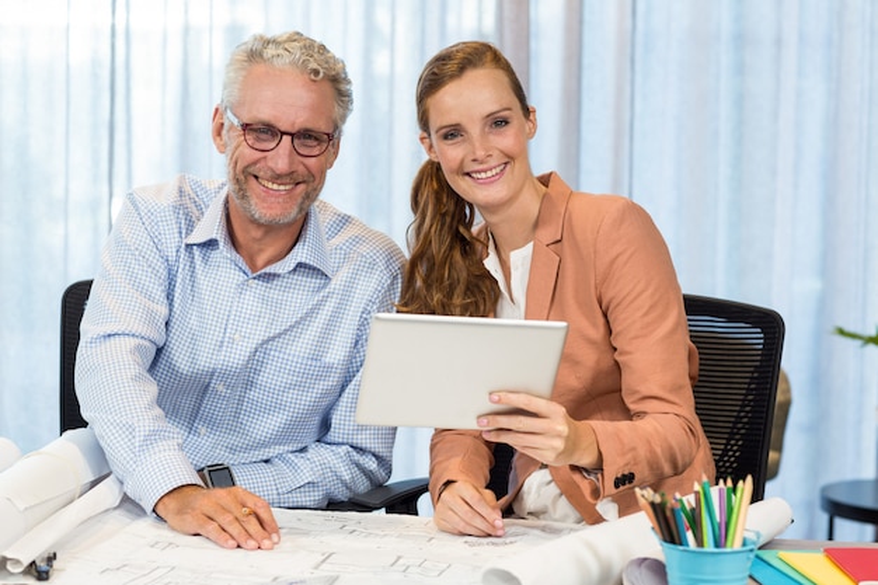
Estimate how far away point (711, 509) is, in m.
1.089
